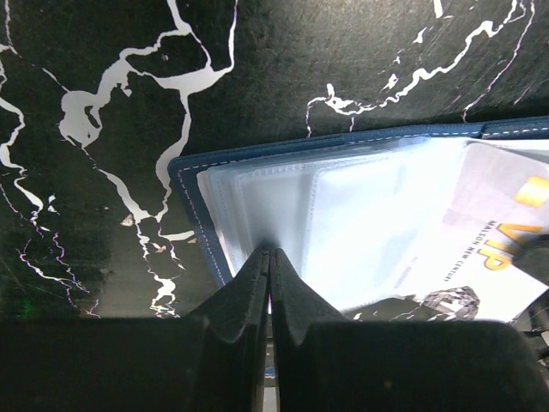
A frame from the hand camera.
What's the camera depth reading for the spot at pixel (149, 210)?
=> roughly 5.5 inches
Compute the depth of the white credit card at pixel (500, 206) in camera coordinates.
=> roughly 5.1 inches
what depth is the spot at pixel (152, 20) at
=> roughly 3.3 inches
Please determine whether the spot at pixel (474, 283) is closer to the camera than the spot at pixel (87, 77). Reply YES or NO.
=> NO
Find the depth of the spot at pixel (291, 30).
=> roughly 3.6 inches
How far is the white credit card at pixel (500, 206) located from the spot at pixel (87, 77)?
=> roughly 5.3 inches
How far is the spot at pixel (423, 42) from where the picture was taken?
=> roughly 3.8 inches
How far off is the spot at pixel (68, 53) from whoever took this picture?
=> roughly 3.5 inches
